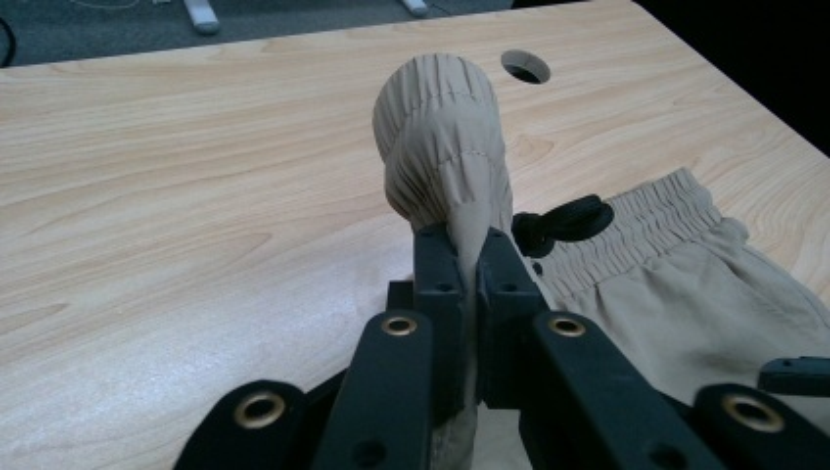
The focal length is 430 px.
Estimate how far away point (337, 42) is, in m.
0.355
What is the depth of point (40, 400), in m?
0.177
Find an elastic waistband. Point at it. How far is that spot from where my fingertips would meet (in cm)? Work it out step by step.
Where the fingertips would meet: pixel (451, 263), depth: about 11.4 cm
Elastic waistband: pixel (666, 212), depth: about 31.7 cm
Ahead = object depth - fingertip depth = 31.7 - 11.4 = 20.3 cm
Right of the fingertips: about 17.9 cm
Down from the fingertips: about -2.5 cm
Straight-line distance = sqrt(ahead^2 + right^2 + down^2) = sqrt(20.3^2 + 17.9^2 + (-2.5)^2) = 27.2 cm
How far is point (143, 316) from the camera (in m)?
0.204
